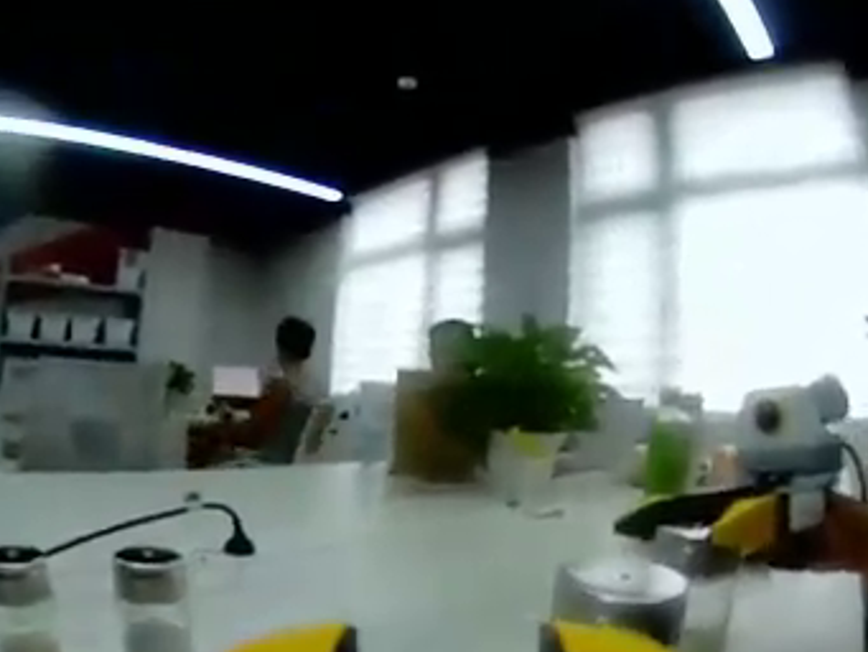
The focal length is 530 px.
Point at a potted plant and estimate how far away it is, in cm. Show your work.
Position in the image: (525, 388)
Endpoints: (474, 447), (578, 332)
Apparent size = sqrt((578 - 474)**2 + (447 - 332)**2) = 155 px
Actual size ~ 33.4 cm
Distance = focal length * actual size / apparent size = 530 * 33.4 / 155 = 114.2 cm
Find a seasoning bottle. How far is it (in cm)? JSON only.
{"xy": [151, 579], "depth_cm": 25.8}
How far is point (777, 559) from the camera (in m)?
0.30
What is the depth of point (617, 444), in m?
1.41
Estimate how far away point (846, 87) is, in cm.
176.4
